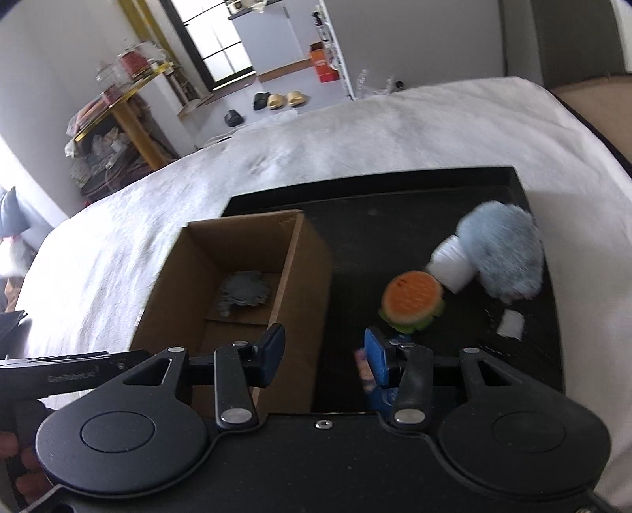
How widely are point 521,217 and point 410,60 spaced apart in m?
1.430

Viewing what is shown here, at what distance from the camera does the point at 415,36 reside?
1.099m

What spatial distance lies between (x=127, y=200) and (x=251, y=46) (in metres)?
2.193

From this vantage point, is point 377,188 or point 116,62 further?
point 116,62

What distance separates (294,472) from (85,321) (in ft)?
2.095

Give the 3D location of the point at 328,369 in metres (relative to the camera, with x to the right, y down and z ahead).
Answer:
(0.004, 0.104, 0.264)

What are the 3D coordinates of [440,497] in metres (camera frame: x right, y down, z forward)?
(0.019, 0.039, 0.033)

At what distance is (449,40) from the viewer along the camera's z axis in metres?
1.093

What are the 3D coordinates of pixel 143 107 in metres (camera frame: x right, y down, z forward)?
(-0.985, -0.829, 1.223)

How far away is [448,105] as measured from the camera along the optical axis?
47.8 centimetres

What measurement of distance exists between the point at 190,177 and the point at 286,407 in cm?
60.1

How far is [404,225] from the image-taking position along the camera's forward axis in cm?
33.7

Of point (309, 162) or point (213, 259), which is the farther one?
point (309, 162)

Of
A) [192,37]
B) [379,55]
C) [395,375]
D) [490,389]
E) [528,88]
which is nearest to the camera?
[490,389]

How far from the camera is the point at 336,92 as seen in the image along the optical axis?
5.581ft

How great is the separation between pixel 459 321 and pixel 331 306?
0.132 meters

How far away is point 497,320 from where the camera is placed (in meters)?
0.231

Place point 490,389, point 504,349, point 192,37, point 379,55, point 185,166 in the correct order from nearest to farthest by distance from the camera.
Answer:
point 490,389, point 504,349, point 185,166, point 379,55, point 192,37

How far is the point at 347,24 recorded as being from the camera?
1.073 m

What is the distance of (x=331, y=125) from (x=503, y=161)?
0.340m

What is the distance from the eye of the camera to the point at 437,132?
1.453ft

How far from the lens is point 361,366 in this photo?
252mm

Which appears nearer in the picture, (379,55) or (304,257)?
(304,257)
